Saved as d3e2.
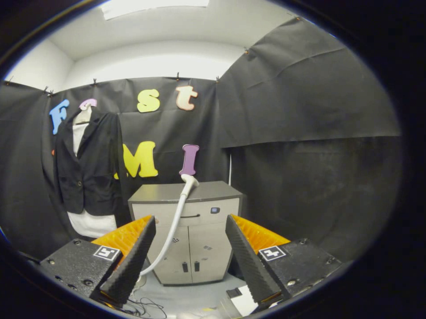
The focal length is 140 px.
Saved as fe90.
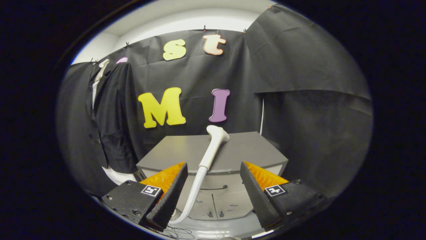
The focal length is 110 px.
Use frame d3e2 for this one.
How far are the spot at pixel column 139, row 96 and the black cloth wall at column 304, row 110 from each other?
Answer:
It comes to 46.3 inches.
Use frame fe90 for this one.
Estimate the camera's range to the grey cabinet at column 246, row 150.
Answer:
The depth is 14.2 inches.
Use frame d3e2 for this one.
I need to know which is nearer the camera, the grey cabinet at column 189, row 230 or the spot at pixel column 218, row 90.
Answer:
the grey cabinet at column 189, row 230
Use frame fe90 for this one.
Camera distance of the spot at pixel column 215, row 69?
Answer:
27.9 inches, roughly.
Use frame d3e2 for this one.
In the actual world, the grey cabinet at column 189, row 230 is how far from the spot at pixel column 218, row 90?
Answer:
About 47.7 inches apart.
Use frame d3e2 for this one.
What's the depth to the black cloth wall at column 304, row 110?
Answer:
About 17.3 inches from the camera.
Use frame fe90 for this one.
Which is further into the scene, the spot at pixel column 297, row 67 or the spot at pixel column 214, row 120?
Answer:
My answer is the spot at pixel column 214, row 120.
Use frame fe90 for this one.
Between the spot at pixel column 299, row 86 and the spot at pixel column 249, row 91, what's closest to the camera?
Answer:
The spot at pixel column 299, row 86, it seems.
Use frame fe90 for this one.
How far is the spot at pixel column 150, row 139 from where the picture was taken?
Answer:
It's roughly 30.0 inches from the lens.
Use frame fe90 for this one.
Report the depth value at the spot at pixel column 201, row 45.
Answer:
25.0 inches, roughly.
